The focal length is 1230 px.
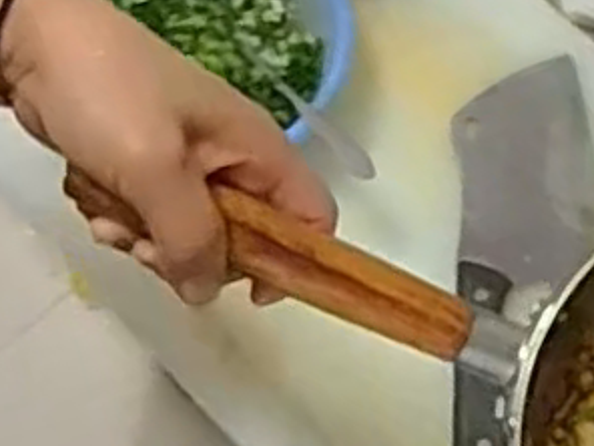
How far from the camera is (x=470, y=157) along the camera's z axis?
68.6 centimetres

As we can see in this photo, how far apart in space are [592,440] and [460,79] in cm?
27.5

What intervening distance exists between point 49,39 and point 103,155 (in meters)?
0.040

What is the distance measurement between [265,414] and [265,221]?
0.252 metres

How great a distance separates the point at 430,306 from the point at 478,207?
0.871ft

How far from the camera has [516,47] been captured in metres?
0.728

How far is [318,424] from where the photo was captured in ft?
2.115

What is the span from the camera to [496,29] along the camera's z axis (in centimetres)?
73.1

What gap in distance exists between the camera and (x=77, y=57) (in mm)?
384

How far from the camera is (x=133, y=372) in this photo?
1.466 m

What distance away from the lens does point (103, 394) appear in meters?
1.457

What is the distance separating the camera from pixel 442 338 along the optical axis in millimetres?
424

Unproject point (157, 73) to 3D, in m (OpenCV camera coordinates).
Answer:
(-0.044, -0.048, 0.396)

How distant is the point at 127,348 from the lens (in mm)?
1479

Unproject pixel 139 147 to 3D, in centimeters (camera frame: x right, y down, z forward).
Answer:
(-4.8, -2.3, 38.1)

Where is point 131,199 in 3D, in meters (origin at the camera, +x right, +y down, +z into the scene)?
(-0.052, -0.007, 0.391)

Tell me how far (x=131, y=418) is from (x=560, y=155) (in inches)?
34.29
